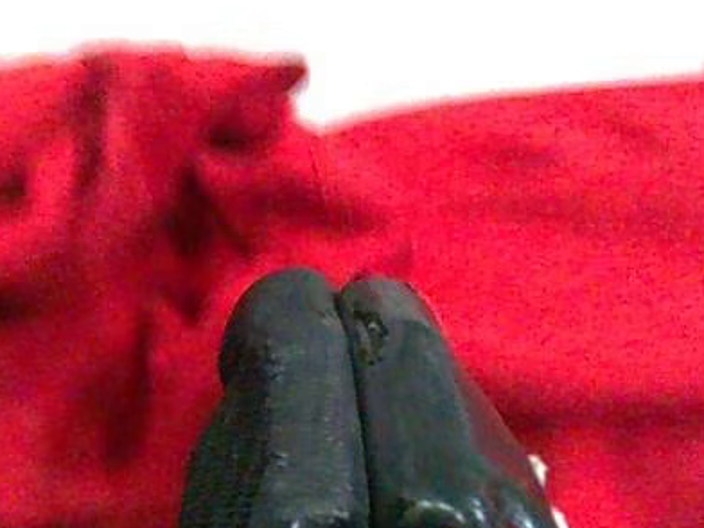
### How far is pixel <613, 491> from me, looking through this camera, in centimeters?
It's 11 cm away.

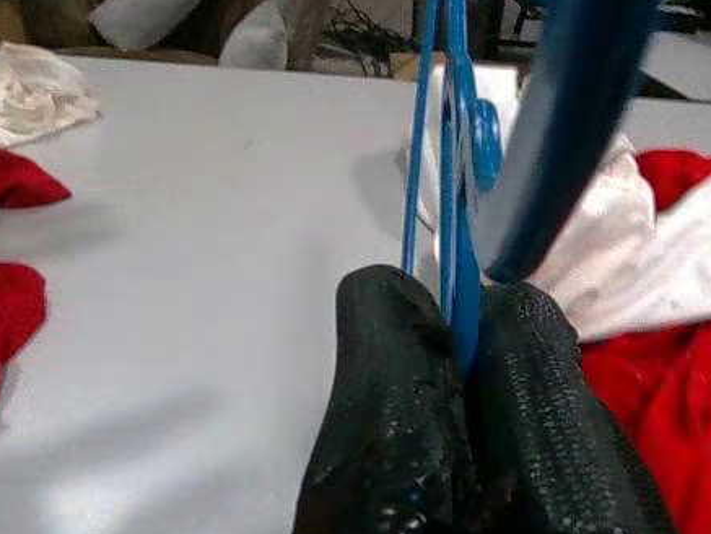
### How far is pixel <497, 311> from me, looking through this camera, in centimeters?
It's 8 cm away.

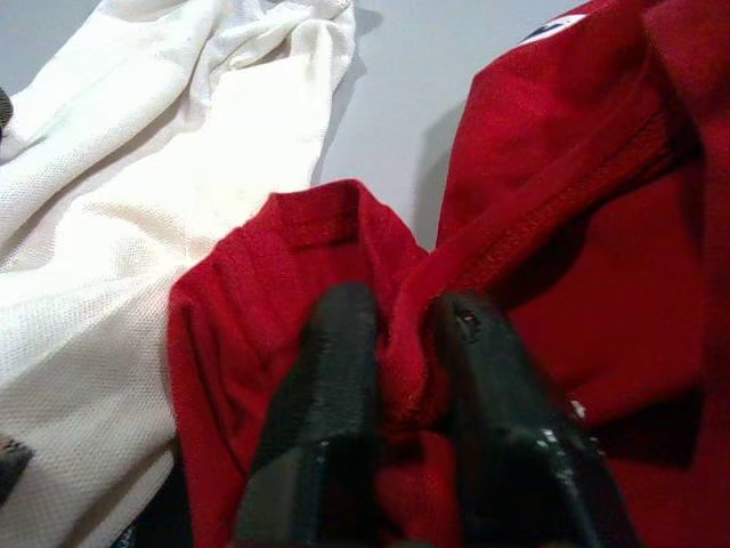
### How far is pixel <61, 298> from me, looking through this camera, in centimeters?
It's 9 cm away.

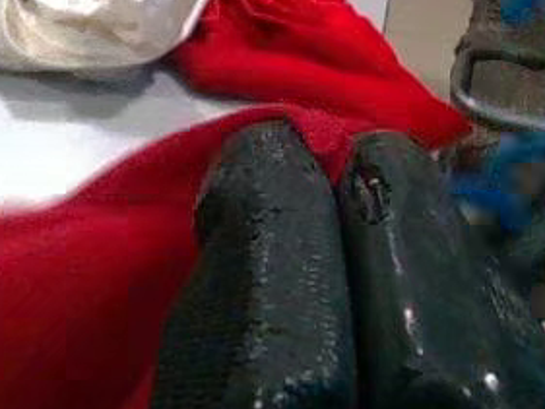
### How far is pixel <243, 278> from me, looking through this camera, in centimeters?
It's 7 cm away.

